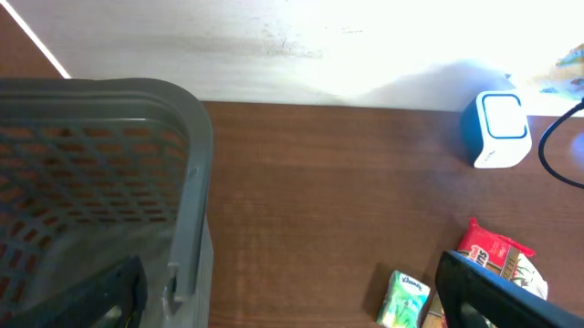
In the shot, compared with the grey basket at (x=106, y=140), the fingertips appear lower.
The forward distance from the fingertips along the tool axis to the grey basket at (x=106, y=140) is 7.4 in.
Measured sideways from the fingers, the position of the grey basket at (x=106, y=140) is 6.9 in left.
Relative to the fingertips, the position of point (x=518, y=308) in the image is lower.
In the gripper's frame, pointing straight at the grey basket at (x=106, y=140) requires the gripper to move down.
